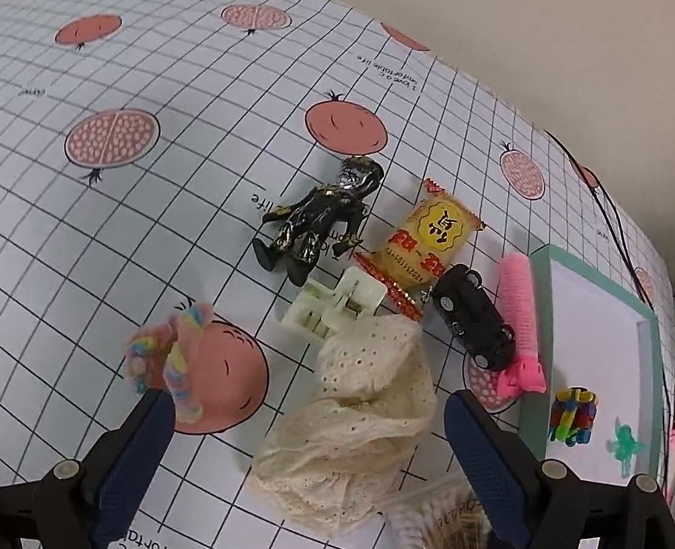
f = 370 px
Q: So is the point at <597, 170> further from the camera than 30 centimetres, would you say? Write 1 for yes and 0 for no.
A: 1
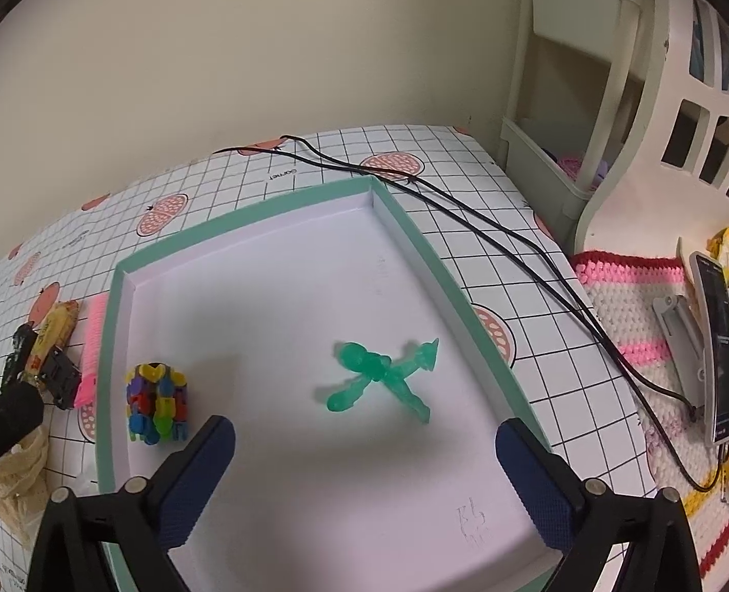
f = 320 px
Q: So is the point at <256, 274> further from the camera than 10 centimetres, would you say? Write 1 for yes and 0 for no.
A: 1
